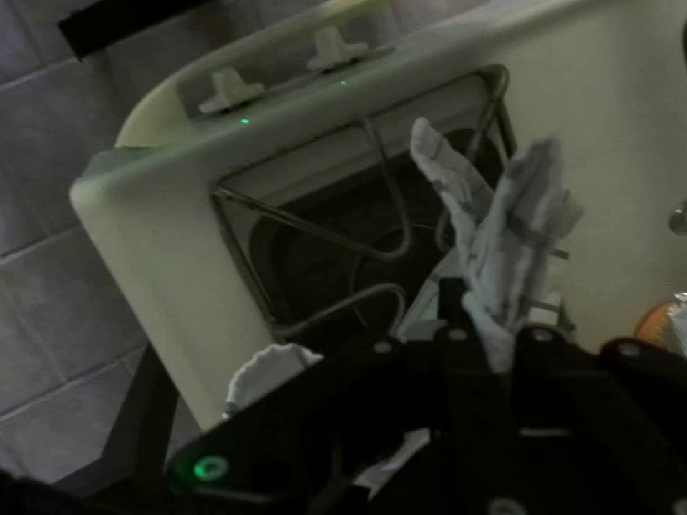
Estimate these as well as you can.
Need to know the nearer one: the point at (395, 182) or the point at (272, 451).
It's the point at (272, 451).
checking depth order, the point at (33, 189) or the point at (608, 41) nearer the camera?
The point at (608, 41) is closest.
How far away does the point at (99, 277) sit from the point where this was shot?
Its depth is about 121.5 cm.
